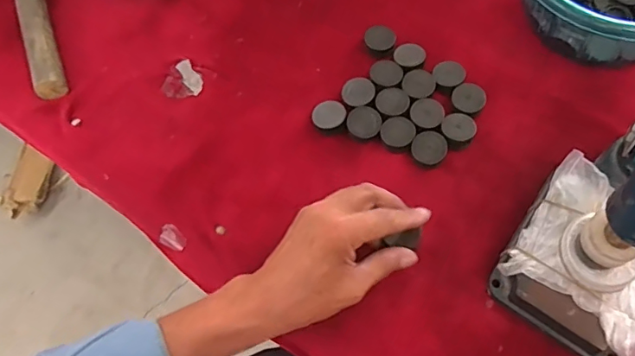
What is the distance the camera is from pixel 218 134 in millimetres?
509

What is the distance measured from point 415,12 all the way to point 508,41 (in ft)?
0.361

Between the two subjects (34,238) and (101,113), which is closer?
(101,113)

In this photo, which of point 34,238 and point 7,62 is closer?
point 7,62

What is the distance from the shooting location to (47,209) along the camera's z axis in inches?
52.89

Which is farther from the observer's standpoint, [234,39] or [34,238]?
[34,238]

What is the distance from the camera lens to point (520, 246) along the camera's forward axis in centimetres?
38.7

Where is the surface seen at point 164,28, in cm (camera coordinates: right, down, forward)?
(-16.7, -16.7, 57.1)

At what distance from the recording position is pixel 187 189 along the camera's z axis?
0.483 meters

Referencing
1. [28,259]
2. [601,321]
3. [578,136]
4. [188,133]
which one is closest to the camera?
[601,321]

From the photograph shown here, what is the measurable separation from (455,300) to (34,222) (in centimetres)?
122.2

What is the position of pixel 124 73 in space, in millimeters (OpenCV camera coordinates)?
(-201, -112, 550)

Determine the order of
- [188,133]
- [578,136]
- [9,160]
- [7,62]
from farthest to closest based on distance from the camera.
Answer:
1. [9,160]
2. [7,62]
3. [188,133]
4. [578,136]

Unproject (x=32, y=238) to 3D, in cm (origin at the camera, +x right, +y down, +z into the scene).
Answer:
(-68.4, 14.3, 131.8)

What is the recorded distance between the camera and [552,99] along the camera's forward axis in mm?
474

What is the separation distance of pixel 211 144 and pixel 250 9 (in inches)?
6.70

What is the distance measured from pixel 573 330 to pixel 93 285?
1154mm

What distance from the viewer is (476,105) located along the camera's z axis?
467 millimetres

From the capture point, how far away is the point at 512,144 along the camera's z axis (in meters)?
0.465

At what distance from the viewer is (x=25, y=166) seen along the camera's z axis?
4.514ft

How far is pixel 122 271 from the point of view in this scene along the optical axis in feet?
4.127

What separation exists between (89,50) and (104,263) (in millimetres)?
817

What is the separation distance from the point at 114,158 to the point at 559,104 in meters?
0.442
